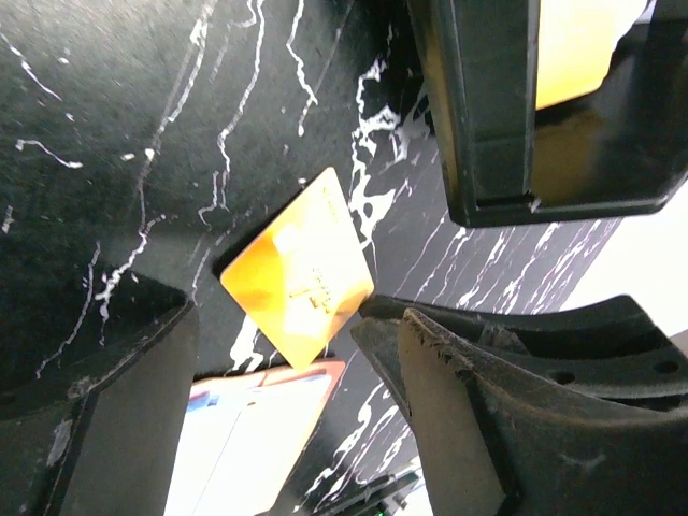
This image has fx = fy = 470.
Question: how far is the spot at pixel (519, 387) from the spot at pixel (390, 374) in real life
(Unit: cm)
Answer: 11.4 cm

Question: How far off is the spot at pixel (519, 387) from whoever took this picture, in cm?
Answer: 8.8 cm

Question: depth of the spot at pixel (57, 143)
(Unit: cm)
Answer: 9.2 cm

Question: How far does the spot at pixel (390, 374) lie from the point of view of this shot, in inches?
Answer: 7.8 in

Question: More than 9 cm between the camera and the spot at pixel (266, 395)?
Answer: yes

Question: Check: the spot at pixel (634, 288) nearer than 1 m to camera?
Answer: yes

